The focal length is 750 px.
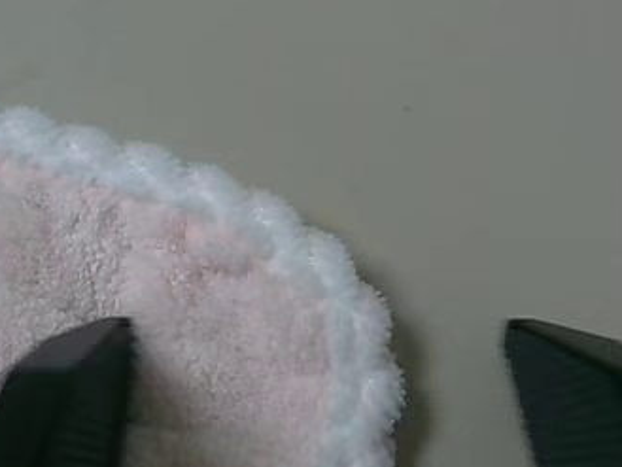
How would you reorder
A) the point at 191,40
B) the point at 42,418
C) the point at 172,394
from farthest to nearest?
1. the point at 191,40
2. the point at 172,394
3. the point at 42,418

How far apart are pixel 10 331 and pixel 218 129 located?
0.161ft

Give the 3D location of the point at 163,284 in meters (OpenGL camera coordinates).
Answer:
(-0.020, -0.007, -0.098)

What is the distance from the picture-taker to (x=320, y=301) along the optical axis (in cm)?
9.6

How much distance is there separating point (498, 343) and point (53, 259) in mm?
65

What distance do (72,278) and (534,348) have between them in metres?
0.06

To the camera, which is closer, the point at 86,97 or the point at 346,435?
the point at 346,435

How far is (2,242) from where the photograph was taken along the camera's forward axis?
0.329ft

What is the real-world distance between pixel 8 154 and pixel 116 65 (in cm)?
3.3

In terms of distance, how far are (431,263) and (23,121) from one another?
0.07 meters

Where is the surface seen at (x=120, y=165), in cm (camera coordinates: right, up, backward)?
(-2.7, 1.0, -10.4)

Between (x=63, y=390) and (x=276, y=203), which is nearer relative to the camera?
(x=63, y=390)

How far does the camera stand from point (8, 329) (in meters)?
0.10

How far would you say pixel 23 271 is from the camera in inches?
3.90

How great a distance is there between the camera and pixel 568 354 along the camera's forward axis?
87 mm

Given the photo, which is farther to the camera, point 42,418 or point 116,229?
point 116,229

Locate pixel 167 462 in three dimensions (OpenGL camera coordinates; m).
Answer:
(-0.018, -0.029, -0.091)

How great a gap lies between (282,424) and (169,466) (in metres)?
0.01

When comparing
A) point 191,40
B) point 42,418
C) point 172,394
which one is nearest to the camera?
point 42,418

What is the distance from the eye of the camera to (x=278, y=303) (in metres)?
0.10

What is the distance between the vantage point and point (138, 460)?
0.300 ft

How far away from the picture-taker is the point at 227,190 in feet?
0.34

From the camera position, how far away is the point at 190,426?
93mm
